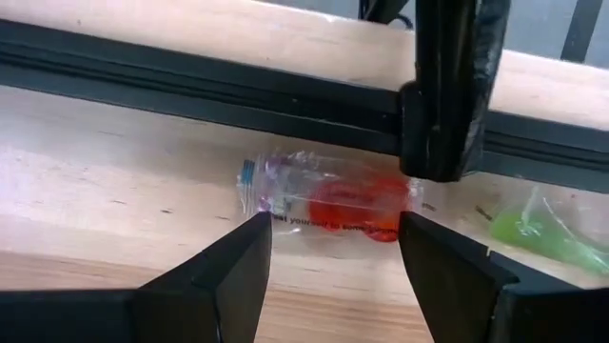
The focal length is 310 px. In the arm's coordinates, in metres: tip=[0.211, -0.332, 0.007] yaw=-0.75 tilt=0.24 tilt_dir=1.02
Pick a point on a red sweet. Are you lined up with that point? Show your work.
Red sweet: at (327, 202)
Where the gripper would land: (338, 215)
Gap right in the image: about -0.005 m
Gap up in the image: about 0.005 m
Image right, in the arm's axes = (cos(yaw), sin(yaw)) = (cos(-0.75), sin(-0.75)) = (0.732, -0.682)
Image up, in the arm's axes = (-sin(yaw), cos(yaw)) = (0.682, 0.732)
Move = gap right * image right + gap up * image up = -0.005 * (0.732, -0.682) + 0.005 * (0.682, 0.732) = (0.000, 0.007) m
Target = tip + move = (0.211, -0.332) + (0.000, 0.007) = (0.211, -0.325) m
Distance to move = sqrt(0.000^2 + 0.007^2) = 0.007 m
Lined up (within 0.02 m)? 0.007 < 0.02, so yes
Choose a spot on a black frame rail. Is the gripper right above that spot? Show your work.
Black frame rail: at (190, 90)
Where the gripper would land: (338, 215)
Gap right in the image: about -0.051 m
Gap up in the image: about 0.046 m
Image right, in the arm's axes = (cos(yaw), sin(yaw)) = (cos(-0.75), sin(-0.75)) = (0.732, -0.682)
Image up, in the arm's axes = (-sin(yaw), cos(yaw)) = (0.682, 0.732)
Move = gap right * image right + gap up * image up = -0.051 * (0.732, -0.682) + 0.046 * (0.682, 0.732) = (-0.006, 0.068) m
Target = tip + move = (0.211, -0.332) + (-0.006, 0.068) = (0.205, -0.264) m
Distance to move = sqrt((-0.006)^2 + 0.068^2) = 0.068 m
Lined up (within 0.02 m)? 0.068 >= 0.02, so no
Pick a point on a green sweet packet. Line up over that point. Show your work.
Green sweet packet: at (533, 233)
Where the gripper would land: (338, 215)
Gap right in the image: about 0.078 m
Gap up in the image: about -0.007 m
Image right, in the arm's axes = (cos(yaw), sin(yaw)) = (cos(-0.75), sin(-0.75)) = (0.732, -0.682)
Image up, in the arm's axes = (-sin(yaw), cos(yaw)) = (0.682, 0.732)
Move = gap right * image right + gap up * image up = 0.078 * (0.732, -0.682) + (-0.007) * (0.682, 0.732) = (0.052, -0.058) m
Target = tip + move = (0.211, -0.332) + (0.052, -0.058) = (0.263, -0.390) m
Distance to move = sqrt(0.052^2 + (-0.058)^2) = 0.078 m
Lined up before moving (within 0.02 m)? 0.078 >= 0.02, so no
